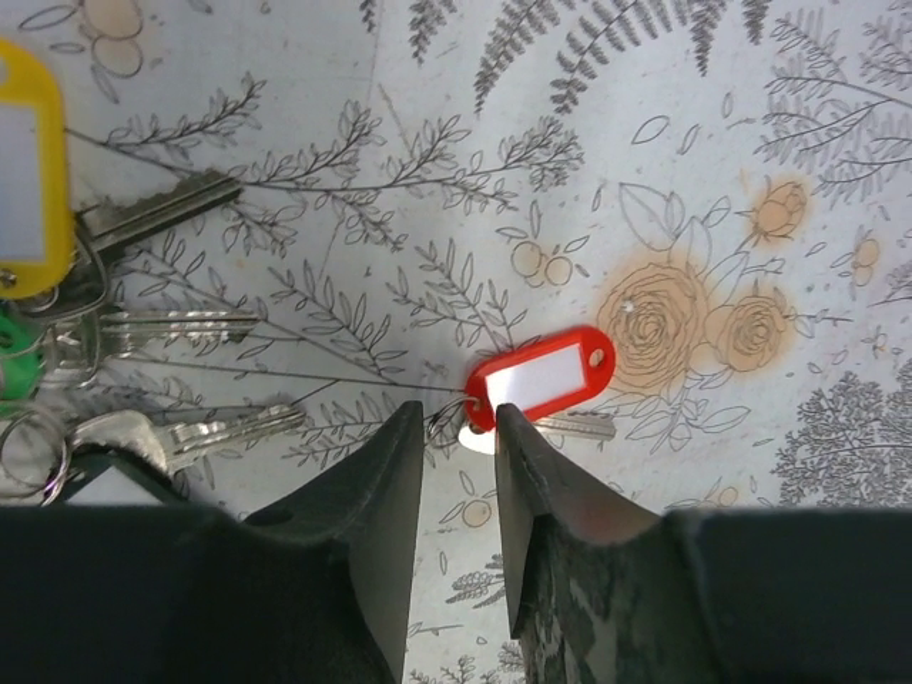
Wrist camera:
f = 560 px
**False or true: from the camera, it is false that the silver key at (168, 448) is left of the red-tagged key at (565, 369)? Answer in JSON.**
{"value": "false"}

**If this photo were flipped left-to-right, on which side would the silver key at (168, 448) appear, right or left? Answer in JSON.**
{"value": "right"}

